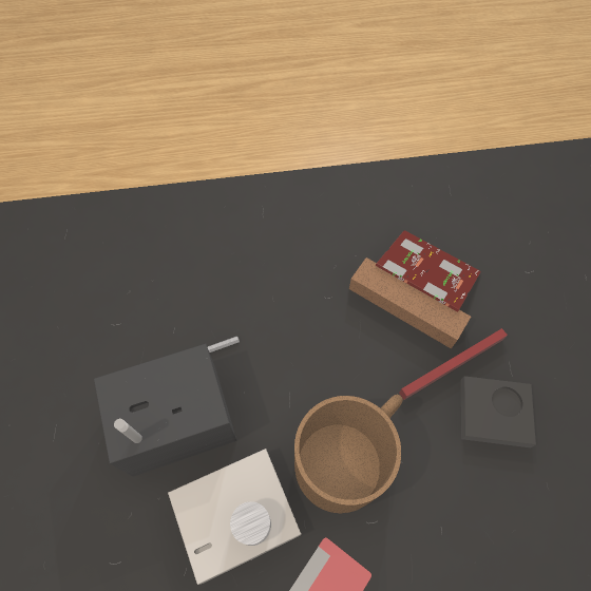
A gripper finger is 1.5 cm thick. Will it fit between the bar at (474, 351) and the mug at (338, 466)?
yes
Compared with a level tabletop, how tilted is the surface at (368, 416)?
~90 deg
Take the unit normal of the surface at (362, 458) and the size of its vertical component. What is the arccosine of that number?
~0 deg
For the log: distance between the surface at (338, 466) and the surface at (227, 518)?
~12.0 cm
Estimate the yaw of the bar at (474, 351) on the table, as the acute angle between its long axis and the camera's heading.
~59 deg
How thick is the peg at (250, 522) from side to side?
~3.4 cm
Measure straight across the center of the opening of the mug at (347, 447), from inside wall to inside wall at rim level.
~8.3 cm
